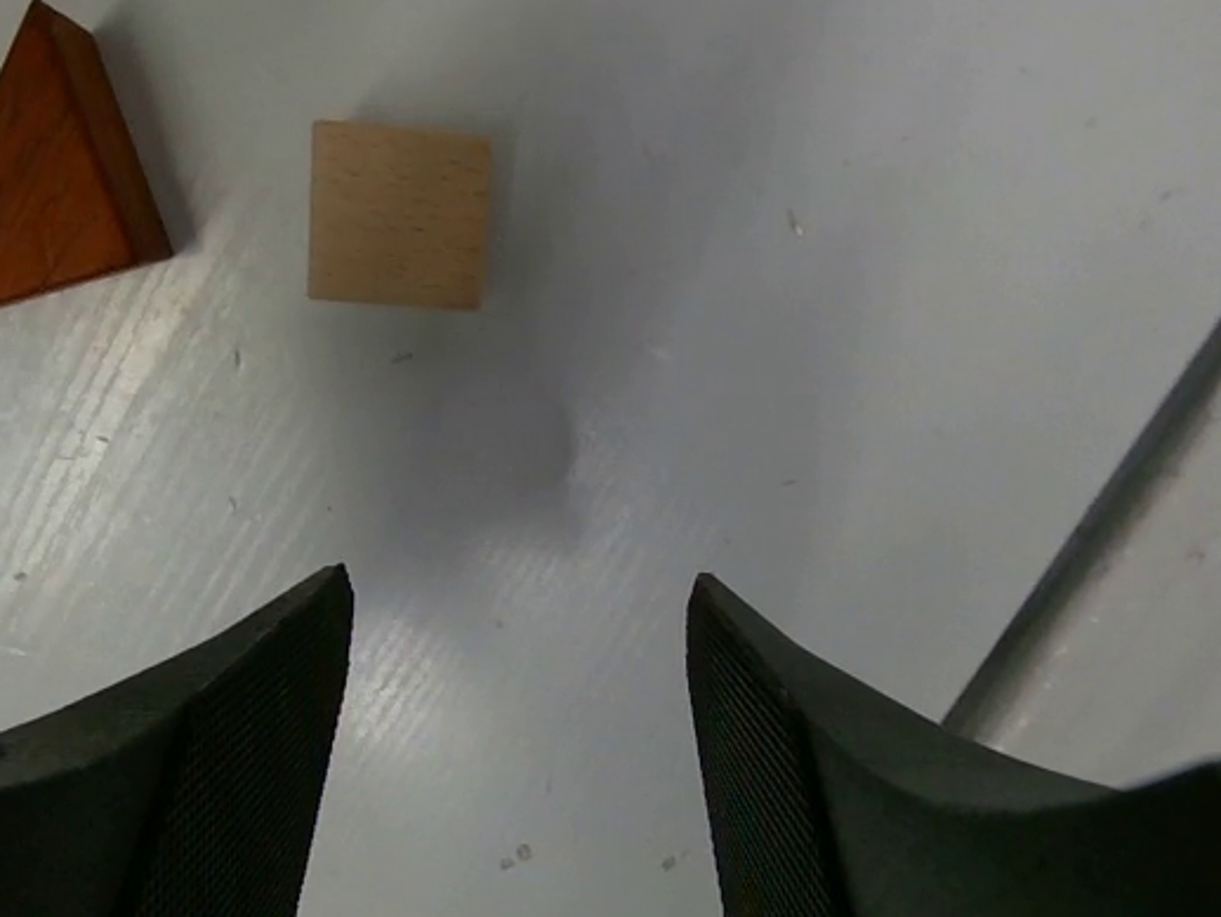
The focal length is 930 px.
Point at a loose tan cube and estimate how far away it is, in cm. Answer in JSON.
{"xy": [399, 213], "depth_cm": 15.5}
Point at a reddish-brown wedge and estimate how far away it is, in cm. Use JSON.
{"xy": [36, 173], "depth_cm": 14.5}
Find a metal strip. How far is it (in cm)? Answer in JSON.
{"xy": [1144, 496], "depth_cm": 23.1}
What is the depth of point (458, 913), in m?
0.231
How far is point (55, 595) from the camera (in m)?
0.192
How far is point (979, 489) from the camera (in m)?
0.225
